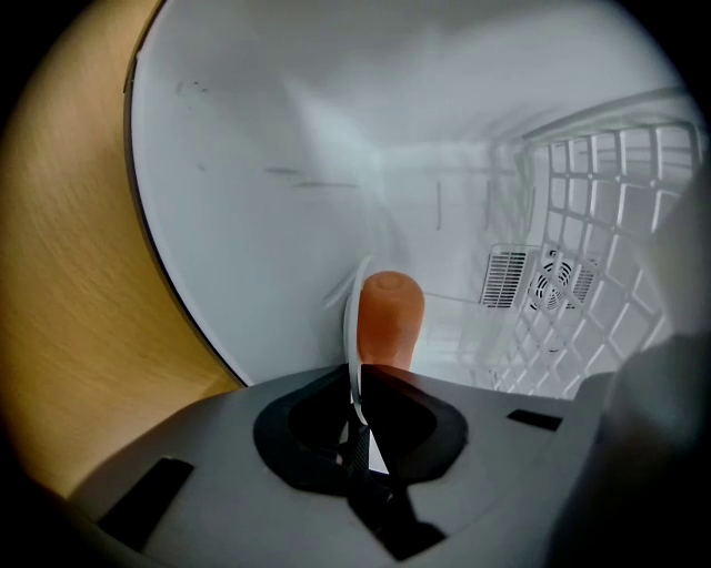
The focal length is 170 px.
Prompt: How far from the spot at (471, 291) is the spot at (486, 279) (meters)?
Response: 0.026 meters

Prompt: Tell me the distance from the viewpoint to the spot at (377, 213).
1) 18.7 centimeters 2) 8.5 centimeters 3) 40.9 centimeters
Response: 1) 18.7 centimeters

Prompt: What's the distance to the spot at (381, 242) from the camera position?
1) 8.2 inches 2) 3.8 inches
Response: 1) 8.2 inches

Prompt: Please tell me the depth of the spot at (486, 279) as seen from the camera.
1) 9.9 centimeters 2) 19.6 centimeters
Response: 2) 19.6 centimeters

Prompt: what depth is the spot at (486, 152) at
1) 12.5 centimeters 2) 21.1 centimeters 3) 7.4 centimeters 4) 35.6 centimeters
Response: 1) 12.5 centimeters

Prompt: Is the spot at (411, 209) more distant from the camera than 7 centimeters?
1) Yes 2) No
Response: 1) Yes

